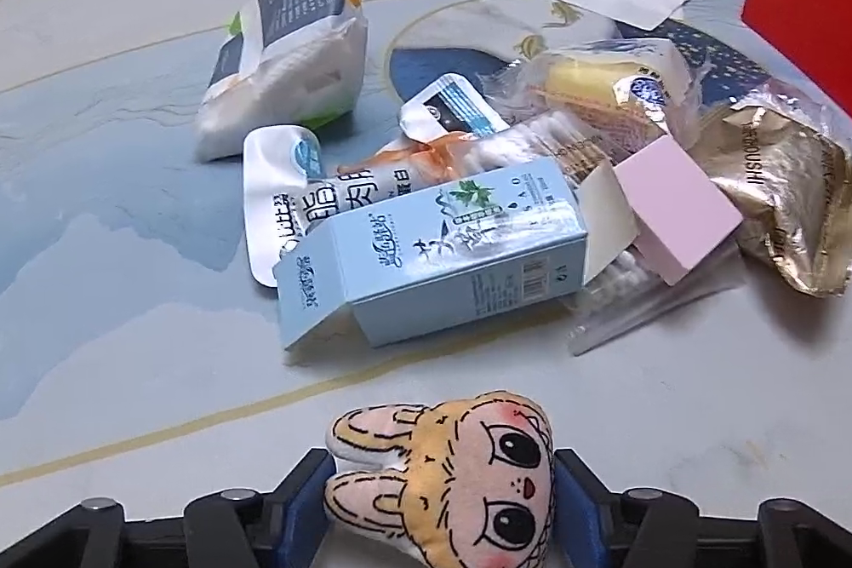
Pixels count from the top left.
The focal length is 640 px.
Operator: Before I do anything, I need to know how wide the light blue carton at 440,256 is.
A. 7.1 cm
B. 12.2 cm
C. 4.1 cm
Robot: C.
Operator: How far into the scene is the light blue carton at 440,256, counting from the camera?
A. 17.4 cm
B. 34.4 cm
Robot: A.
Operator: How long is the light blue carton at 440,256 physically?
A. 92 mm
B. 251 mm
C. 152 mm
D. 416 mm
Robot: A.
